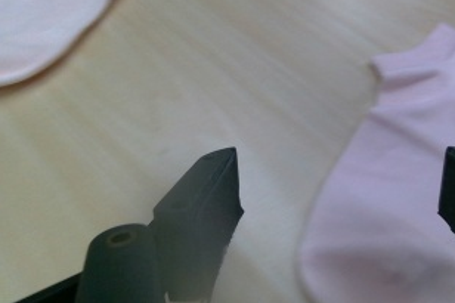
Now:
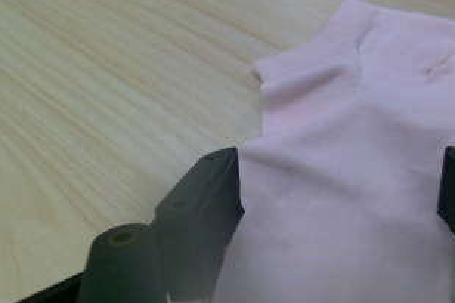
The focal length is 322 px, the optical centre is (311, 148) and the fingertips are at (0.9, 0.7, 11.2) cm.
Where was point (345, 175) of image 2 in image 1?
[438, 142]
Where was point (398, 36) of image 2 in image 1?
out of view
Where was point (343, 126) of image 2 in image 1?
[436, 111]
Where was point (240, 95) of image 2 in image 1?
[358, 77]
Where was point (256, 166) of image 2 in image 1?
[376, 126]
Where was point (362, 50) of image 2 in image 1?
[451, 62]
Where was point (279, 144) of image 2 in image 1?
[393, 113]
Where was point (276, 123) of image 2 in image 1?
[388, 100]
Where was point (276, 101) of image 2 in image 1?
[391, 85]
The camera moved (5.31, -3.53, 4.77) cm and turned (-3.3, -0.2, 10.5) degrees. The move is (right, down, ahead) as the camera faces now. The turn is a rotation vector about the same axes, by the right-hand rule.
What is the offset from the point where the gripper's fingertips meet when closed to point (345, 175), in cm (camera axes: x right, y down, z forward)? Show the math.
Match in image 1: (438, 142)
Lens distortion: small
With the camera's turn undone = (438, 142) rotated by (3.3, 0.2, -10.5) degrees = (435, 100)
Shift in x = 435 - 345 = 90 px
Pixels from centre = 435 - 311 = 124 px
Depth = (focal length * move right - pixels from centre * move ahead) / shift = (322 * 5.31 - 124 * 4.77) / 90 = (1709.82 - 591.48) / 90 = 1118.34 / 90 = 12.4 cm
Right of the camera = (x - centre x) * depth / focal length = (345 - 311) * 12.4 / 322 = 1.3 cm
Down from the camera = (y - centre y) * depth / focal length = (175 - 148) * 12.4 / 322 = 1.0 cm
Offset = (right, down, depth) - fingertips = (1.3, 1.0, 12.4) - (0.9, 0.7, 11.2) = (0.4, 0.3, 1.2) cm
Is that point where the fingertips would close? maybe
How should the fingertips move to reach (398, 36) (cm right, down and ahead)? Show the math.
Match in image 1: out of view, so can't triangulate
Depth ≈ 15.3 cm
Right of the camera = (x - centre x) * depth / focal length = (398 - 311) * 15.3 / 322 = 4.1 cm
Down from the camera = (y - centre y) * depth / focal length = (36 - 148) * 15.3 / 322 = -5.3 cm
Offset = (right, down, depth) - fingertips = (4.1, -5.3, 15.3) - (0.9, 0.7, 11.2) = (3.2, -6.0, 4.1) cm
Is that point where the fingertips would close? no
